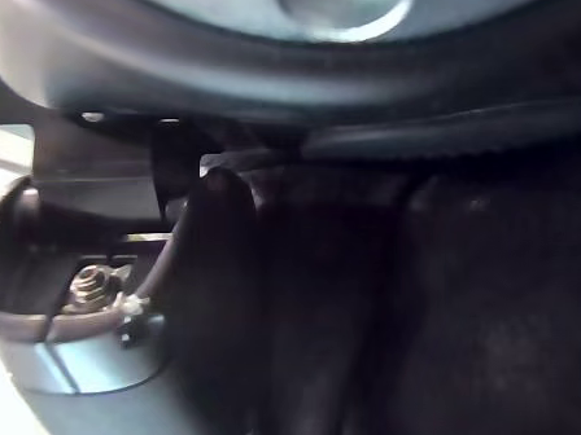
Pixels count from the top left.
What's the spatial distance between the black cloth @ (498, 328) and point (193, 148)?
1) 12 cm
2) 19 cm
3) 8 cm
3)
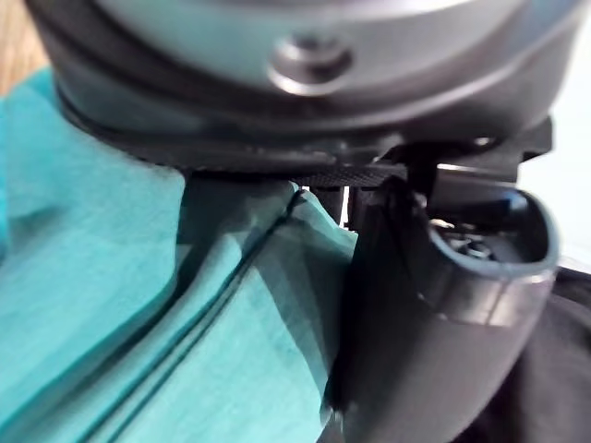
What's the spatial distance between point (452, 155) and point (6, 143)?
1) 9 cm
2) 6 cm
1)
